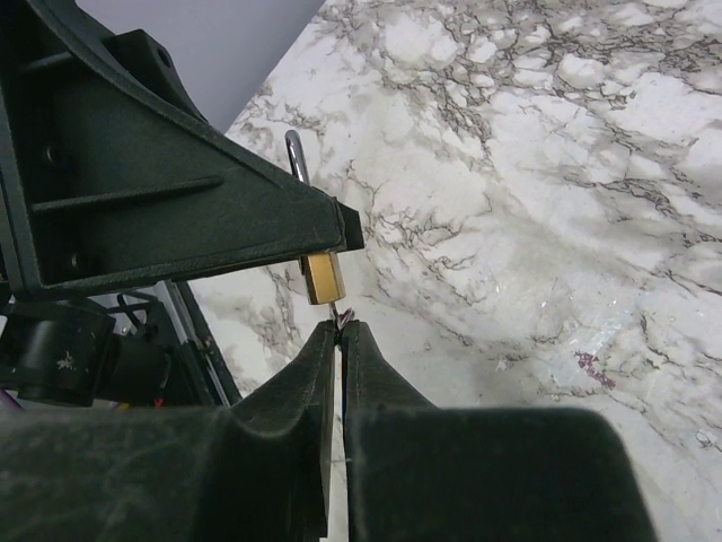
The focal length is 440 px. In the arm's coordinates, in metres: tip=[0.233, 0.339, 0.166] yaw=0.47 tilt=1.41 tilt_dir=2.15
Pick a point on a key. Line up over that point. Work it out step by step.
Key: at (336, 320)
Going straight down, the gripper lands at: (347, 332)
Offset right in the picture: about 0.002 m
Offset up in the picture: about 0.001 m
Picture right, in the arm's axes = (cos(yaw), sin(yaw)) = (cos(0.47), sin(0.47)) = (0.892, 0.453)
Picture up, in the arm's axes = (-sin(yaw), cos(yaw)) = (-0.453, 0.892)
Move = offset right * picture right + offset up * picture up = 0.002 * (0.892, 0.453) + 0.001 * (-0.453, 0.892) = (0.001, 0.002) m
New position = tip + move = (0.233, 0.339) + (0.001, 0.002) = (0.234, 0.341) m
Length of the move = sqrt(0.001^2 + 0.002^2) = 0.002 m
Already lined up (within 0.02 m)? 0.002 < 0.02, so yes
